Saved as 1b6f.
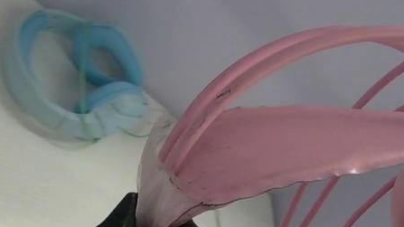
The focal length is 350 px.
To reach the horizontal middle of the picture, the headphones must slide right.
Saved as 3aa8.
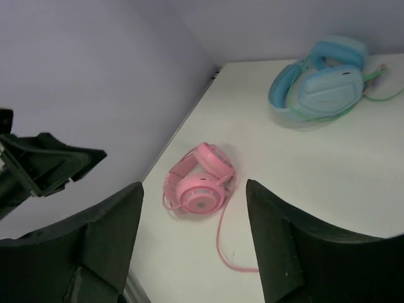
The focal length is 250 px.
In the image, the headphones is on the right.
